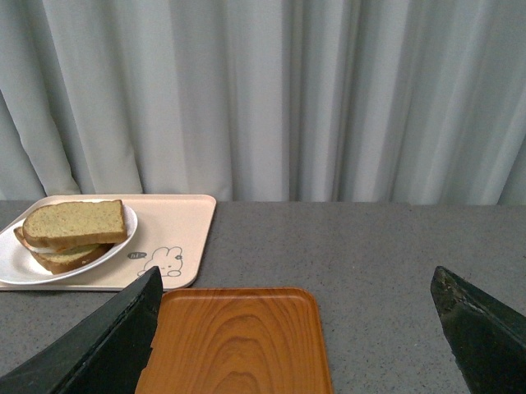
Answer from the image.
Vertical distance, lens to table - 13.8 inches
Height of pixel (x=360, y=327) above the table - 0.0 inches
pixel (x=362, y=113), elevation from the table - 7.2 inches
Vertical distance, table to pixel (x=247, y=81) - 9.8 inches
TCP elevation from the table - 11.1 inches
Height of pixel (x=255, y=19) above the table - 13.7 inches
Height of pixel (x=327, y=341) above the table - 0.0 inches
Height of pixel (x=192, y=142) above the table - 5.5 inches
